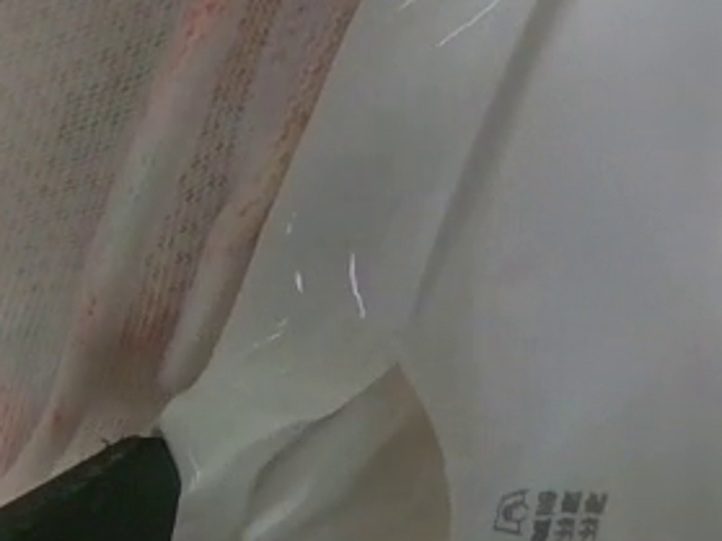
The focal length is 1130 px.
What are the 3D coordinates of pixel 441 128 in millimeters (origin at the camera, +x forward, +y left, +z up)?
(115, -9, 14)

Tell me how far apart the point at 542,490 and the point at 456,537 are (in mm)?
12

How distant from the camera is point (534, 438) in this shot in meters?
0.129

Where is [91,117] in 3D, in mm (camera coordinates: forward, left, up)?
(149, 33, 19)

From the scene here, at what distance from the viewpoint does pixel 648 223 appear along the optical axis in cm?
12.1

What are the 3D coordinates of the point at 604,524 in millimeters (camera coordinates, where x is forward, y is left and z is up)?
(136, -30, -32)

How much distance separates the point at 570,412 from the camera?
0.129 meters

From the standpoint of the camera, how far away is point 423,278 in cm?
12.3

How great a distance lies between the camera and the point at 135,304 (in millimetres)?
164

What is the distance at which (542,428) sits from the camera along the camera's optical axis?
0.128 metres

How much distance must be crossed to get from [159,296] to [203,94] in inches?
1.31

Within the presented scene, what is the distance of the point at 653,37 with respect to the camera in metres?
0.111

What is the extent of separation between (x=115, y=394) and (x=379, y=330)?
0.199 ft

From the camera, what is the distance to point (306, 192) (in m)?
0.121

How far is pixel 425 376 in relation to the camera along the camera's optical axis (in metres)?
0.126

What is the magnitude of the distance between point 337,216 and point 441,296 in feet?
0.046

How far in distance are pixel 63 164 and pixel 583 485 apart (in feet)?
0.257
